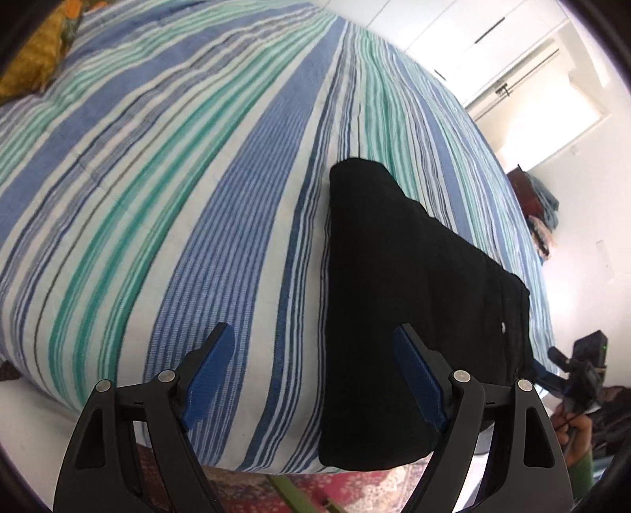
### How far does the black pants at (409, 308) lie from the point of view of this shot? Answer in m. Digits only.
0.149

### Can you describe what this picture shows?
A gripper with two dark jaws and blue pads is held near a folded black garment lying on a striped bed, with white cabinets in the background.

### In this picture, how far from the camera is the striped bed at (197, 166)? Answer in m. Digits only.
0.167

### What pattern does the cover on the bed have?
It has stripes in blue, green and white.

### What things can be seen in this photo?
Bed, striped cover, folded black garment, gripper jaws, white cabinets, patterned rug, part of a hand

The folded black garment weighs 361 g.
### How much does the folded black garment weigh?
361 g

